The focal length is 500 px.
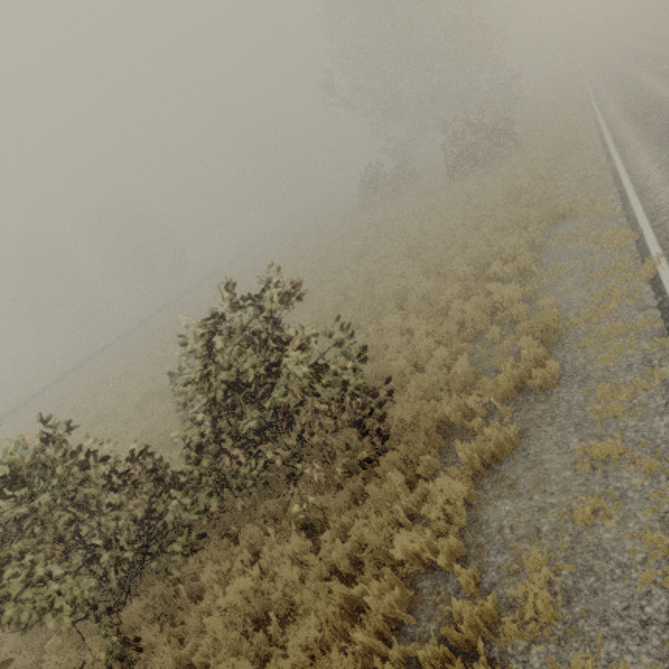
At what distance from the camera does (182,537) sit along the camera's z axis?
7.67 meters

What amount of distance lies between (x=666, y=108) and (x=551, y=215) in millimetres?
9150

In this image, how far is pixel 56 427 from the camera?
7628 mm

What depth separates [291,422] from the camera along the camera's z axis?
8391 millimetres

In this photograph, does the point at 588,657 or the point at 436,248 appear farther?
the point at 436,248

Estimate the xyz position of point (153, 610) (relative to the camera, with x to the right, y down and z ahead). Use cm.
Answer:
(-281, 427, 783)

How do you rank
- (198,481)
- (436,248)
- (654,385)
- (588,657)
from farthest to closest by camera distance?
(436,248)
(198,481)
(654,385)
(588,657)

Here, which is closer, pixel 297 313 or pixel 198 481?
pixel 198 481

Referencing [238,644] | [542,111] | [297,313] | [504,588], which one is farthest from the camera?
[542,111]

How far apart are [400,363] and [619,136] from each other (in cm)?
1482

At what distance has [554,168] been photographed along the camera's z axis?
20061 mm

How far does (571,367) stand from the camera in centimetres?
801

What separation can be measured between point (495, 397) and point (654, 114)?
56.6 ft

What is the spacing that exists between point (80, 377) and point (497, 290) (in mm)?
30819

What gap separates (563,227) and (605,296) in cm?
520

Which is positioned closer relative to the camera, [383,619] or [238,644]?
[383,619]

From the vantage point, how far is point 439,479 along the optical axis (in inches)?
245

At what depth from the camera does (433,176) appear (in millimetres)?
33933

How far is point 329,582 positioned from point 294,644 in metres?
1.14

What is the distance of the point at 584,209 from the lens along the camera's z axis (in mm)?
14245
